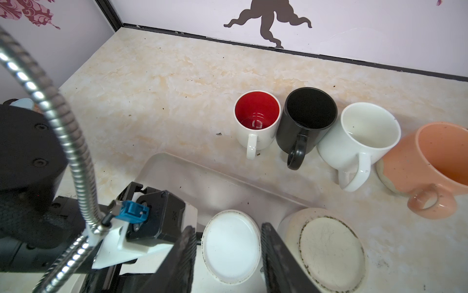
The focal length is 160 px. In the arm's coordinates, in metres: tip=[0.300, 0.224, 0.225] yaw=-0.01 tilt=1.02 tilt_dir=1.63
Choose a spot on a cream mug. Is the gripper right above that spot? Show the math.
Cream mug: pixel (329, 249)
Going straight down, the gripper lands at: (236, 239)
Gap right in the image ≈ 0.101 m
Gap up in the image ≈ -0.010 m
Image right, in the arm's axes = (cos(yaw), sin(yaw)) = (cos(-0.01), sin(-0.01)) = (1.000, -0.010)
Image up, in the arm's axes = (-sin(yaw), cos(yaw)) = (0.010, 1.000)
Move = gap right × image right + gap up × image up = 0.101 × (1.000, -0.010) + (-0.010) × (0.010, 1.000) = (0.101, -0.011) m
Goal = tip + move = (0.300, 0.224) + (0.101, -0.011) = (0.401, 0.213) m
Length of the move = √(0.101² + (-0.011)²) = 0.102 m
Lined up (within 0.02 m)? 0.102 ≥ 0.02, so no
